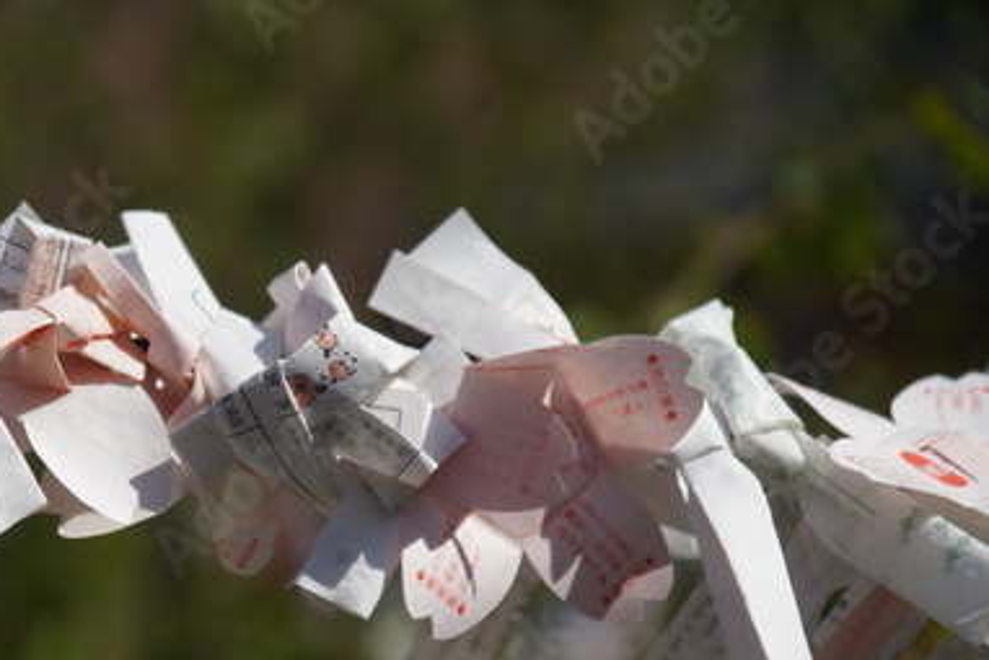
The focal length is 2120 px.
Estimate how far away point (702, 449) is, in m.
0.44
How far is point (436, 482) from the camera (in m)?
0.43
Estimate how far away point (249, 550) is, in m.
0.45
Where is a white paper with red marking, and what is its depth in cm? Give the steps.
Location: (547, 485)
Edges: (433, 635), (658, 342)
Apparent size = √((658 − 433)² + (635 − 342)²) = 369 px
Actual size ≈ 7.6 cm
Depth = focal length × actual size ÷ apparent size = 2120 × 7.6 ÷ 369 = 43.7 cm
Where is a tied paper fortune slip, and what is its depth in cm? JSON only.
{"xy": [702, 500], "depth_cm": 43.3}
